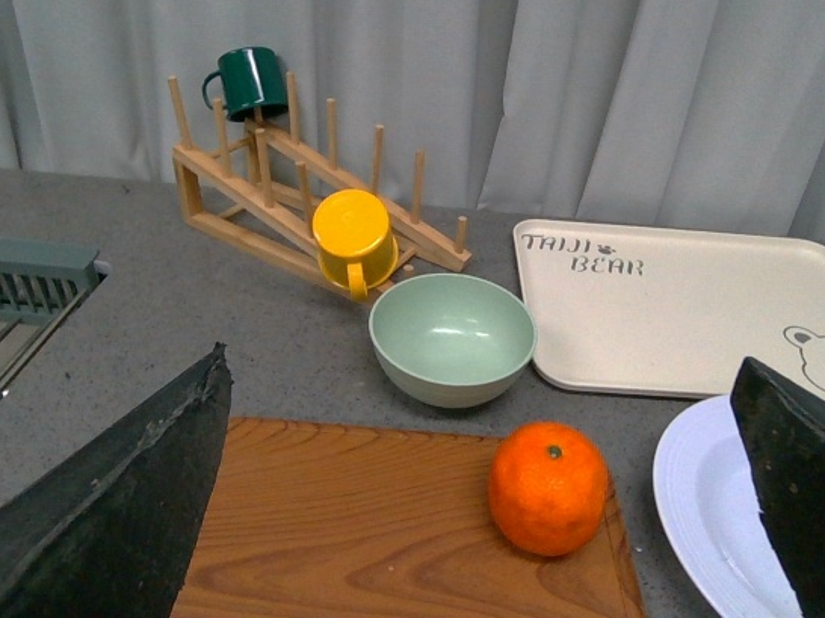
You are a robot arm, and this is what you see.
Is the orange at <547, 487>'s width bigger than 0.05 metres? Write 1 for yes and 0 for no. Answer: 1
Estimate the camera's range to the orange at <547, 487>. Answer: roughly 0.347 metres
